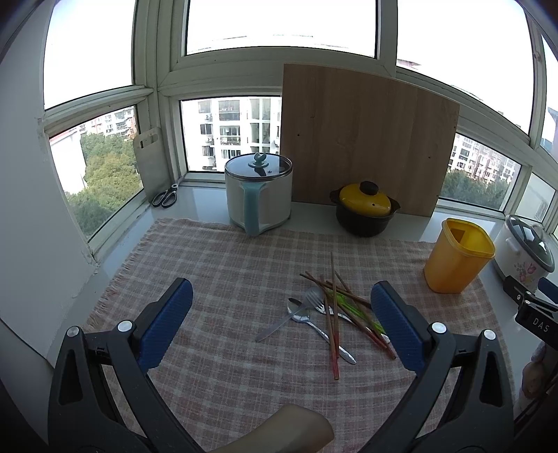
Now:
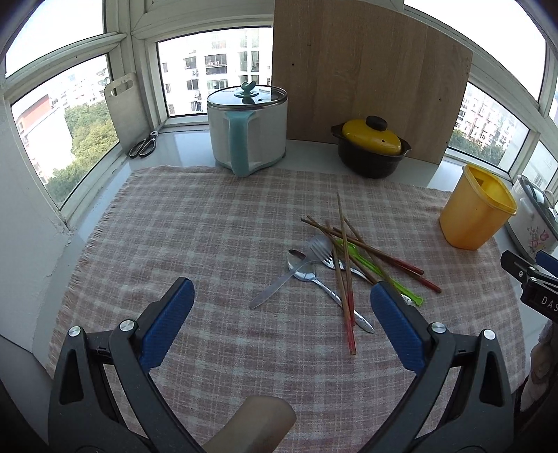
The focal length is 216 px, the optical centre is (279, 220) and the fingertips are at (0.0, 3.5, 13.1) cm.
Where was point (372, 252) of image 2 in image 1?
[358, 300]
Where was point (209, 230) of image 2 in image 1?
[225, 279]
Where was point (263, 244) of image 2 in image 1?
[268, 293]
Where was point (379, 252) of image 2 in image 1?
[364, 301]
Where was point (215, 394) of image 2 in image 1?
[222, 405]
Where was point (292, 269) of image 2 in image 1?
[290, 313]
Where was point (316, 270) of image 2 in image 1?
[309, 314]
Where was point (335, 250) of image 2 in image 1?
[326, 298]
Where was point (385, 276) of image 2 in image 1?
[368, 320]
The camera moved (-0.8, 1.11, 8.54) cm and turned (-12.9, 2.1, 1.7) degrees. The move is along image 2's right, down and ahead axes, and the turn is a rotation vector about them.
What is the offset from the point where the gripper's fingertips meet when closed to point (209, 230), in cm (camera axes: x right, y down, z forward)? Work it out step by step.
Same point in image 1: (225, 279)
Lens distortion: too large to triangulate
Estimated depth ≈ 34.2 cm
Right of the camera ≈ -11.5 cm
Down from the camera ≈ 1.6 cm
Offset = (right, down, depth) - fingertips = (-11.5, 1.6, 34.2) - (0.0, 3.5, 13.1) = (-11.5, -1.9, 21.1) cm
Between the fingers? no
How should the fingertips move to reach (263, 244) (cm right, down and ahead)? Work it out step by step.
Same point in image 1: (268, 293)
Lens distortion: small
Without the rotation = (268, 293) rotated by (12.9, -2.1, -1.7) degrees = (262, 242)
Parallax in y = 242 - 244 = -2 px, too small to triangulate
Estimated depth ≈ 32.8 cm
Right of the camera = (x - centre x) × depth / focal length = (263 - 279) × 32.8 / 216 = -2.4 cm
Down from the camera = (y - centre y) × depth / focal length = (244 - 220) × 32.8 / 216 = 3.6 cm
Offset = (right, down, depth) - fingertips = (-2.4, 3.6, 32.8) - (0.0, 3.5, 13.1) = (-2.4, 0.1, 19.7) cm
Between the fingers? no
